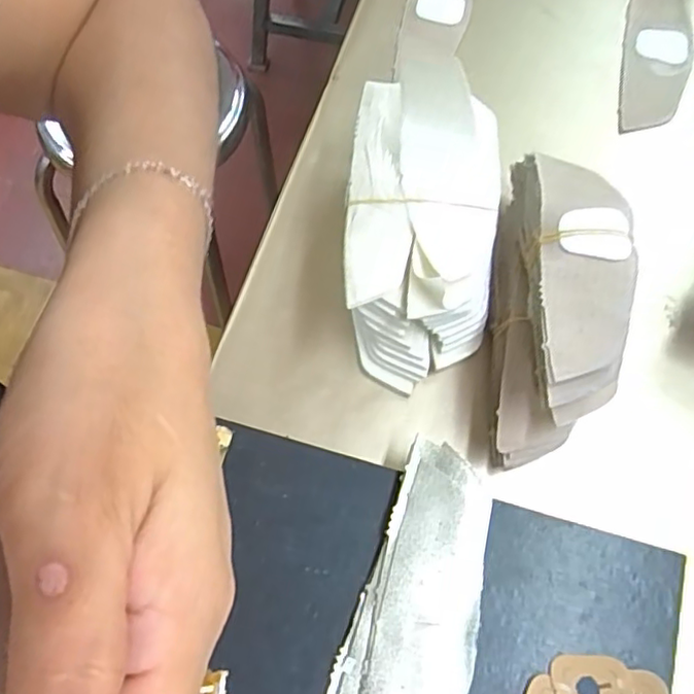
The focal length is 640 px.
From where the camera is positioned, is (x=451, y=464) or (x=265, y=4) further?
(x=265, y=4)

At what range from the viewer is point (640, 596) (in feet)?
1.163

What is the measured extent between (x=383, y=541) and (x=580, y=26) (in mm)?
462

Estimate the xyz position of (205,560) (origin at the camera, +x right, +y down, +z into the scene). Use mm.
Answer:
(-29, 44, 126)

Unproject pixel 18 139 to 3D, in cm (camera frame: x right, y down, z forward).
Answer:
(-68.2, -42.9, 130.1)

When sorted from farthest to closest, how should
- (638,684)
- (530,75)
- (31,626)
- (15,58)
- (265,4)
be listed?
1. (265,4)
2. (530,75)
3. (638,684)
4. (15,58)
5. (31,626)

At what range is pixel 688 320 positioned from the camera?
456 millimetres

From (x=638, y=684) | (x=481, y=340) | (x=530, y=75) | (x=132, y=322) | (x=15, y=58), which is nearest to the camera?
(x=132, y=322)

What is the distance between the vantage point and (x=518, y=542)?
36.5cm

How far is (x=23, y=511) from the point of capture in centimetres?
10.9

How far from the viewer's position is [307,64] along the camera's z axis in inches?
57.48

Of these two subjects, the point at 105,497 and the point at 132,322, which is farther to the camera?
the point at 132,322

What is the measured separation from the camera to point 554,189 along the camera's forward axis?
40.3 cm

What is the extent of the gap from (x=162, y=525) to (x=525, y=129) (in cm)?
48.4

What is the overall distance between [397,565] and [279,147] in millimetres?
1418

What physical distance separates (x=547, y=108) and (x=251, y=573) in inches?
16.54

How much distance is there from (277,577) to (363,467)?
81 millimetres

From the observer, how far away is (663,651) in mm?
342

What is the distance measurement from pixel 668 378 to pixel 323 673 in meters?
0.291

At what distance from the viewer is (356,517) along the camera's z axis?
0.365 metres

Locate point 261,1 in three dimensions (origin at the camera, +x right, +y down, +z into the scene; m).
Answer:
(-0.188, -0.735, 1.416)

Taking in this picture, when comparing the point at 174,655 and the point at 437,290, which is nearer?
the point at 174,655

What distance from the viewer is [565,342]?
356 mm
